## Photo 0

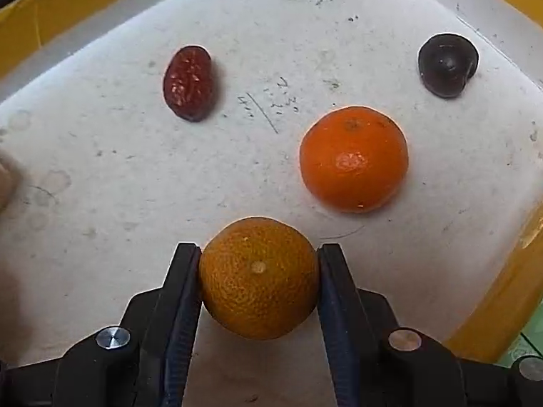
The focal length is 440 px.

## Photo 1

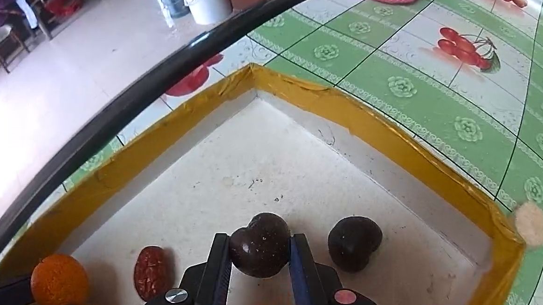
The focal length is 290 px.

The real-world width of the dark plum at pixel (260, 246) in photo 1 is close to 0.028 meters.
